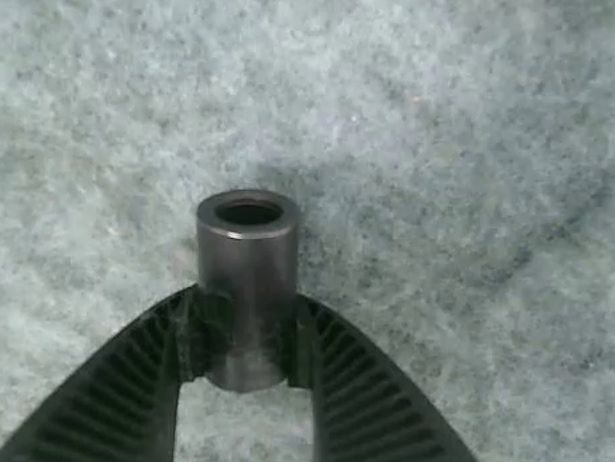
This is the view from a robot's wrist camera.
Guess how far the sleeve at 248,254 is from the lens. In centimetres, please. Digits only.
10.4
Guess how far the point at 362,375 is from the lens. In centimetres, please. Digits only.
10.2
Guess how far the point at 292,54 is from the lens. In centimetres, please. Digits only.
12.1
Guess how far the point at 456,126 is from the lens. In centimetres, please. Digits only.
12.7
